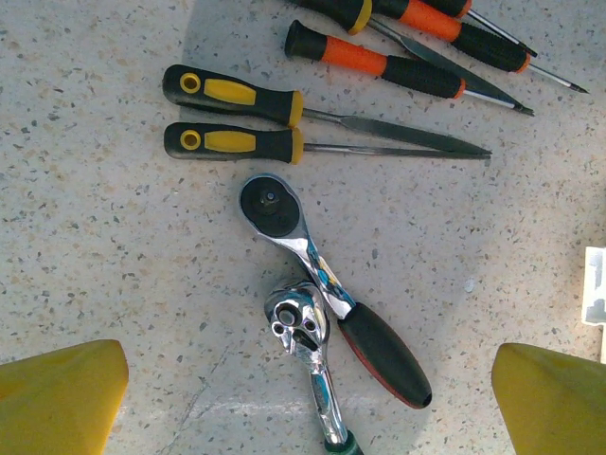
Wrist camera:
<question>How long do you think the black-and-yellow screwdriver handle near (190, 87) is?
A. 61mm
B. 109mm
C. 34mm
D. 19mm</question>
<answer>A</answer>
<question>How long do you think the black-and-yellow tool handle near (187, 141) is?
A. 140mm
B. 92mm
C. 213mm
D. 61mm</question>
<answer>D</answer>
